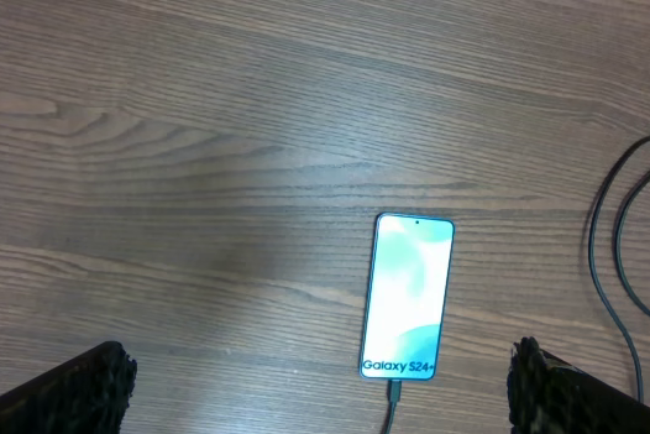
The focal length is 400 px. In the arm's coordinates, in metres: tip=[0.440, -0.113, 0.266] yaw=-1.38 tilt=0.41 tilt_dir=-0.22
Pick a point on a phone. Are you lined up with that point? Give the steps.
Phone: at (414, 239)
Where the gripper would land: (273, 235)
Error right in the picture ≈ 0.129 m
Error up in the picture ≈ -0.003 m
Picture right, in the arm's axes = (cos(yaw), sin(yaw)) = (cos(-1.38), sin(-1.38)) = (0.190, -0.982)
Picture up, in the arm's axes = (-sin(yaw), cos(yaw)) = (0.982, 0.190)
Move = error right * picture right + error up * picture up = 0.129 * (0.190, -0.982) + (-0.003) * (0.982, 0.190) = (0.022, -0.127) m
Target = tip + move = (0.440, -0.113) + (0.022, -0.127) = (0.462, -0.240) m
Length of the move = sqrt(0.022^2 + (-0.127)^2) = 0.129 m
Lined up (within 0.02 m)? 0.129 >= 0.02, so no
